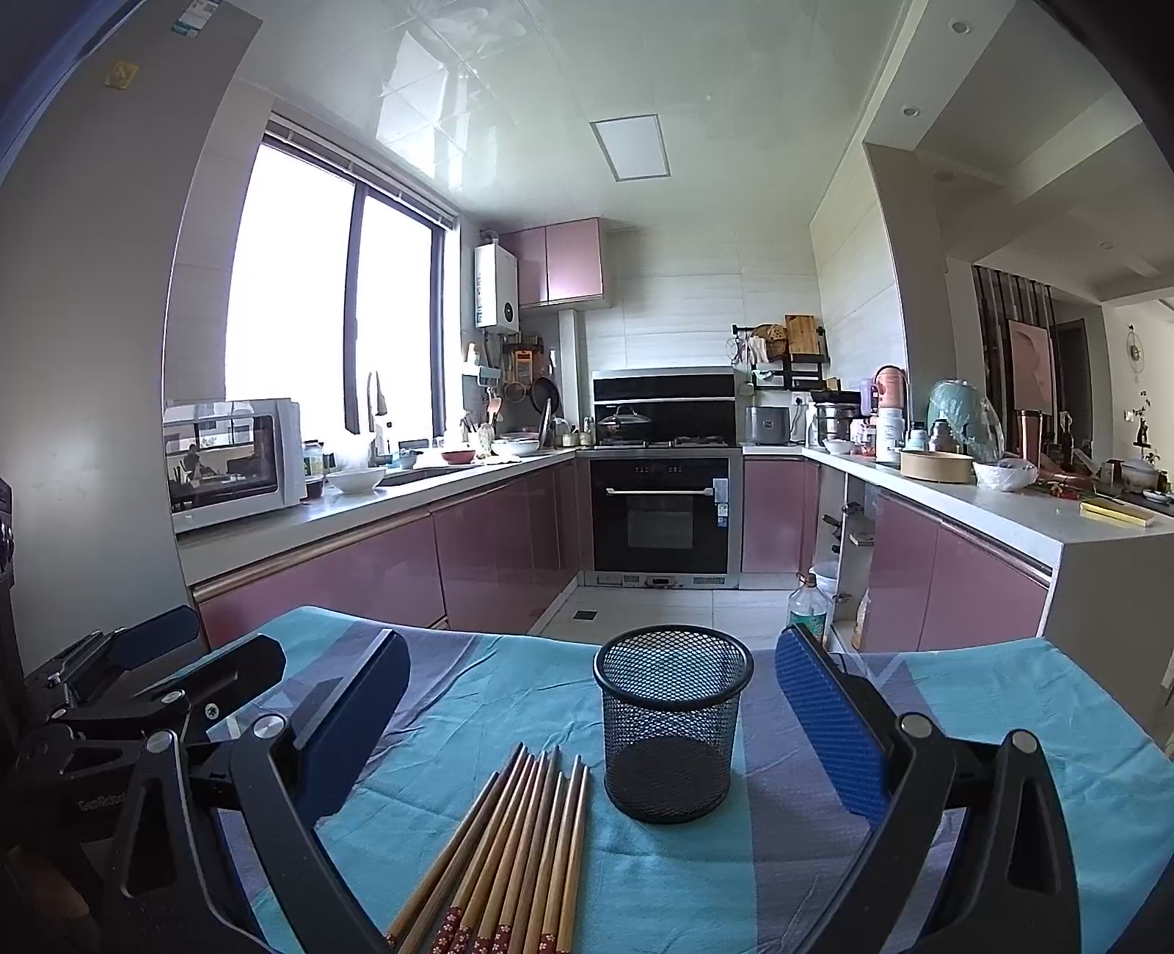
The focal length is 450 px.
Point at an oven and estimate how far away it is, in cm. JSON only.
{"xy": [666, 511], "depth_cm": 237.6}
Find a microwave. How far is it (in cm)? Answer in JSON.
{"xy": [234, 455], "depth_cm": 69.3}
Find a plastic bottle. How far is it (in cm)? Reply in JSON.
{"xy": [808, 607], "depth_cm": 158.5}
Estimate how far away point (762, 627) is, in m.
1.894
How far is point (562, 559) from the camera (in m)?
2.299
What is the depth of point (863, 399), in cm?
165.8
